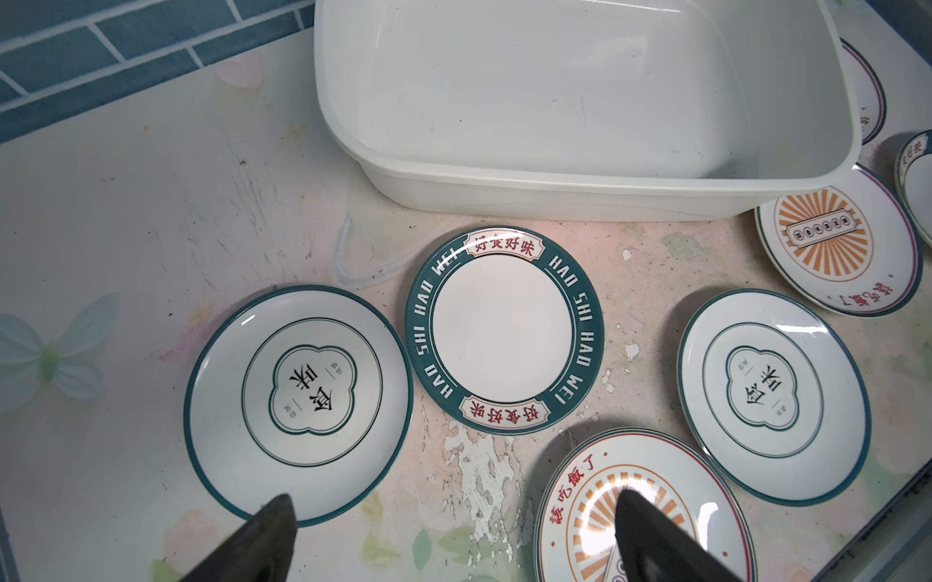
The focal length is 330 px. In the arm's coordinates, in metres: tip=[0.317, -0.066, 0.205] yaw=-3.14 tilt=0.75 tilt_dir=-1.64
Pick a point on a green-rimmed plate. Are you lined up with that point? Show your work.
Green-rimmed plate: pixel (503, 312)
Where the gripper would land, going straight down: (435, 448)
Offset right in the picture ≈ 0.062 m
Offset up in the picture ≈ 0.112 m
Picture right, in the arm's axes = (cos(yaw), sin(yaw)) = (cos(-3.14), sin(-3.14)) = (-1.000, -0.002)
Picture up, in the arm's axes = (-sin(yaw), cos(yaw)) = (0.002, -1.000)
Move = offset right × picture right + offset up × picture up = 0.062 × (-1.000, -0.002) + 0.112 × (0.002, -1.000) = (-0.062, -0.112) m
Goal = tip + move = (0.317, -0.066) + (-0.062, -0.112) = (0.255, -0.178) m
Length of the move = √((-0.062)² + (-0.112)²) = 0.128 m
Lined up (within 0.02 m)? 0.128 ≥ 0.02, so no
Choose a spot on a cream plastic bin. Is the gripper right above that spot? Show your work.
Cream plastic bin: pixel (568, 110)
Where the gripper would land, going straight down: (435, 448)
Offset right in the picture ≈ 0.145 m
Offset up in the picture ≈ 0.332 m
Picture right, in the arm's axes = (cos(yaw), sin(yaw)) = (cos(-3.14), sin(-3.14)) = (-1.000, -0.002)
Picture up, in the arm's axes = (-sin(yaw), cos(yaw)) = (0.002, -1.000)
Move = offset right × picture right + offset up × picture up = 0.145 × (-1.000, -0.002) + 0.332 × (0.002, -1.000) = (-0.144, -0.332) m
Goal = tip + move = (0.317, -0.066) + (-0.144, -0.332) = (0.173, -0.398) m
Length of the move = √((-0.144)² + (-0.332)²) = 0.362 m
Lined up (within 0.02 m)? 0.362 ≥ 0.02, so no
